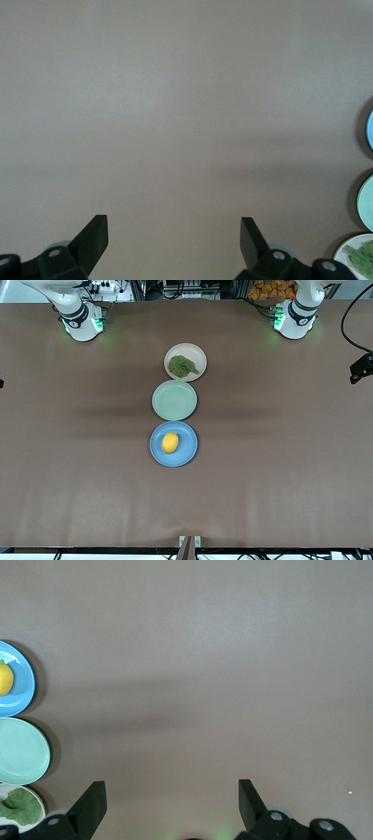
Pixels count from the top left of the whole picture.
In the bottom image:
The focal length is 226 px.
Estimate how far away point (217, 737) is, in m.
0.623
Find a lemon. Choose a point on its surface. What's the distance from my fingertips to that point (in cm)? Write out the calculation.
Where the fingertips would meet: pixel (173, 782), depth: about 16.4 cm
Lemon: pixel (4, 679), depth: about 53.7 cm
Ahead = object depth - fingertip depth = 53.7 - 16.4 = 37.3 cm
Right of the fingertips: about -42.9 cm
Down from the fingertips: about -11.2 cm
Distance = sqrt(ahead^2 + right^2 + down^2) = sqrt(37.3^2 + (-42.9)^2 + (-11.2)^2) = 57.9 cm
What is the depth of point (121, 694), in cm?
59.5
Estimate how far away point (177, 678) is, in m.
0.585
